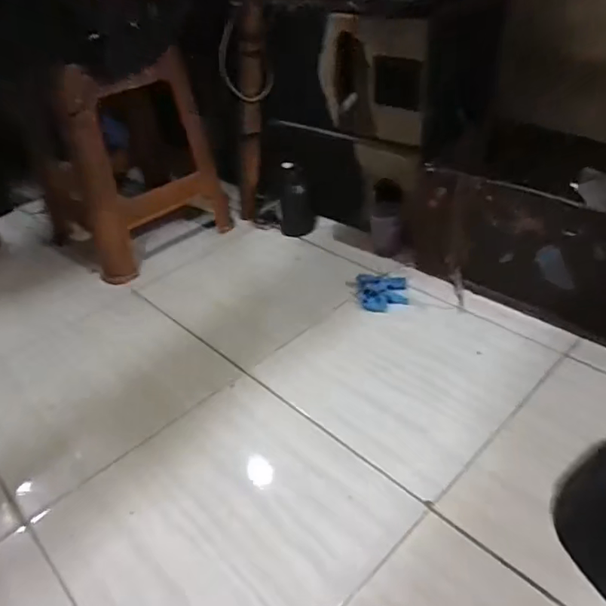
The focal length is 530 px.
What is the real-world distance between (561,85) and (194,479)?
3.536 ft

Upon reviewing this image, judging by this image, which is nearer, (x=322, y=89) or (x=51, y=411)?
(x=51, y=411)

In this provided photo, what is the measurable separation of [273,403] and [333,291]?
352 millimetres

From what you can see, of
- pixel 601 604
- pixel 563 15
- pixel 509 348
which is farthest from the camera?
pixel 563 15

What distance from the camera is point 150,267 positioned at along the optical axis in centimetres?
142.7

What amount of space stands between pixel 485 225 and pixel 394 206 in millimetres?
284

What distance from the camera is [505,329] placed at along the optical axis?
0.978 metres

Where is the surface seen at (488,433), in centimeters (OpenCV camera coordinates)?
(28.4, 20.0, 81.1)

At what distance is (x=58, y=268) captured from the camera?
130.2cm

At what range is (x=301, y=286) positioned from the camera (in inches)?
45.98

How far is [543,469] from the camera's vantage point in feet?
2.462

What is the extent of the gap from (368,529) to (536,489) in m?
0.241

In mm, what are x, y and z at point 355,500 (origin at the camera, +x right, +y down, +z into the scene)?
(72, 270, 724)

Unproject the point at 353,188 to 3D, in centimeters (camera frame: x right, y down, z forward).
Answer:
(12.3, -28.1, 129.1)

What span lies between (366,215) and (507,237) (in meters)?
0.383

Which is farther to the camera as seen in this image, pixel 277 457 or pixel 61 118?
pixel 61 118

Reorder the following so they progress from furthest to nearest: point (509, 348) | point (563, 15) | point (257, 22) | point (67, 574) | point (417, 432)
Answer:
point (257, 22), point (563, 15), point (509, 348), point (417, 432), point (67, 574)

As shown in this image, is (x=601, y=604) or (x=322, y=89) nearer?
(x=601, y=604)

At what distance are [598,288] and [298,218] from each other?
27.44 inches

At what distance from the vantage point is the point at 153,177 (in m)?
1.489

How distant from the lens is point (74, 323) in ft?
3.579

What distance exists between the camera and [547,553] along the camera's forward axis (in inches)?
25.70

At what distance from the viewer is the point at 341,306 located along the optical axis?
1.079 metres
